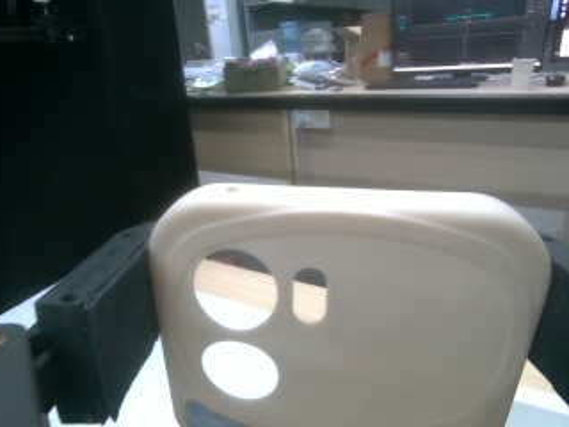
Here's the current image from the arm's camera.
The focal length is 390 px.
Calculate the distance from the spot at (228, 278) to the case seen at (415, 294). Around 53.0 centimeters
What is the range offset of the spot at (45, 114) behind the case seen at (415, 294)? Around 114.6 centimeters
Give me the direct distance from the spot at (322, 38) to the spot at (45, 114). Around 266.5 centimeters
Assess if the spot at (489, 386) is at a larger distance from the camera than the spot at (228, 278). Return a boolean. False
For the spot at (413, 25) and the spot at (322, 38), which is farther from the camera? The spot at (322, 38)
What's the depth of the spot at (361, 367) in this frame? Around 8.3 centimeters
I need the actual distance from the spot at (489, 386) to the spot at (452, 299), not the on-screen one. Around 2.2 centimeters
